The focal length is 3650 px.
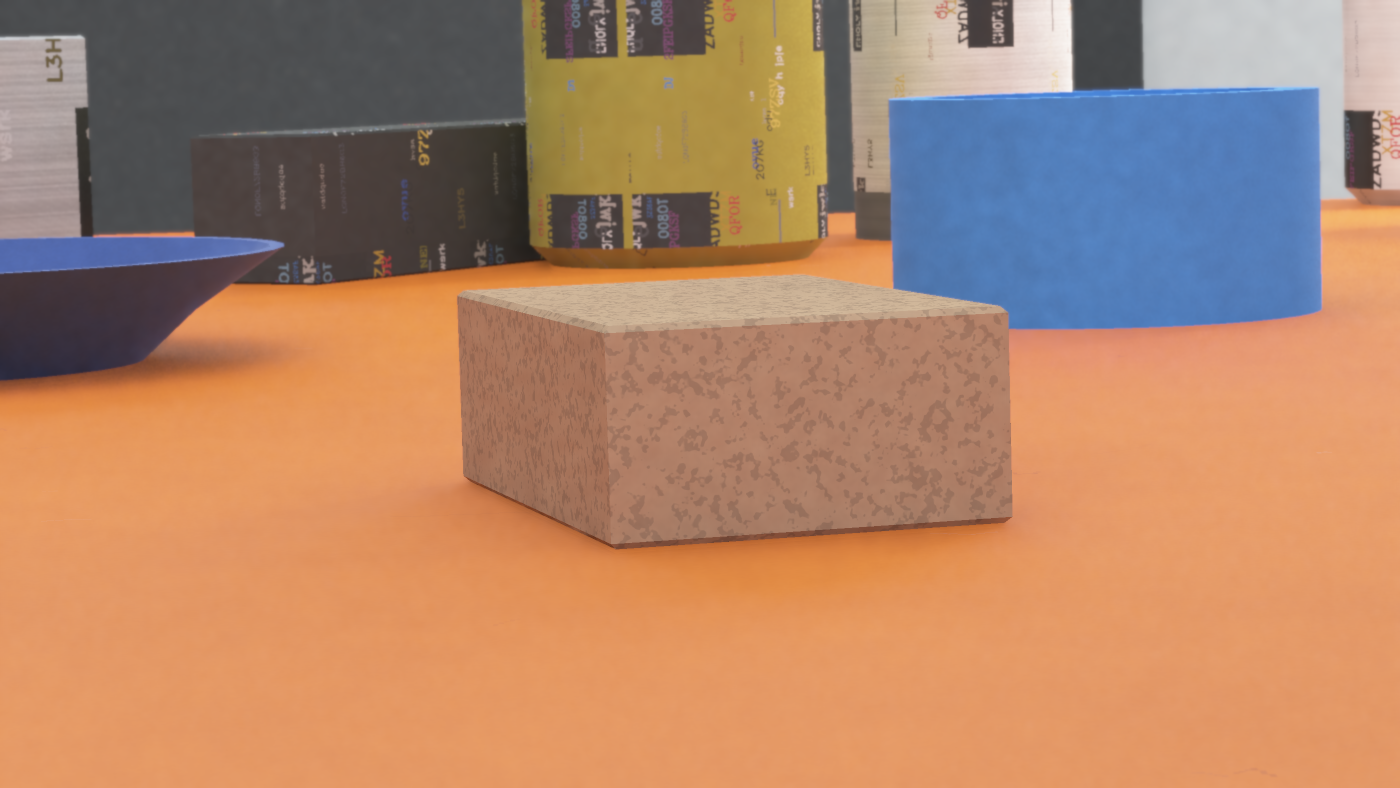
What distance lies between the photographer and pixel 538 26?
102.4 cm

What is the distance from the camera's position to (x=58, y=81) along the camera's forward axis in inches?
41.23

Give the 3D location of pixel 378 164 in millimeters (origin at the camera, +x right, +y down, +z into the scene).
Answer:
(-88, -63, 1002)

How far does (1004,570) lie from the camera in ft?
1.359

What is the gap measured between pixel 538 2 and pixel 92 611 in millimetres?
634

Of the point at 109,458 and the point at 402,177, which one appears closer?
the point at 109,458

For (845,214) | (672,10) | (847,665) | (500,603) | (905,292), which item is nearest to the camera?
(847,665)

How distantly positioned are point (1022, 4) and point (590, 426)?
26.88 inches

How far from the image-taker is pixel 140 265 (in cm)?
69.3

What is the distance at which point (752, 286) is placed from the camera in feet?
1.653

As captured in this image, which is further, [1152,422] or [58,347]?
[58,347]

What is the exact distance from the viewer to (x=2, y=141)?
1034 millimetres

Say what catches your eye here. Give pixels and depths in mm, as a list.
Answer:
- box (736,408): 443 mm

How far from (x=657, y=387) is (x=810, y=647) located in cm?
8.1

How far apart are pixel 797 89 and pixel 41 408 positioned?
0.408 m

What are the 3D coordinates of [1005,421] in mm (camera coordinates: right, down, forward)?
(38, 3, 453)

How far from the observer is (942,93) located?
1.108 m

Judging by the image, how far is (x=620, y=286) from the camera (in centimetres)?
51.2
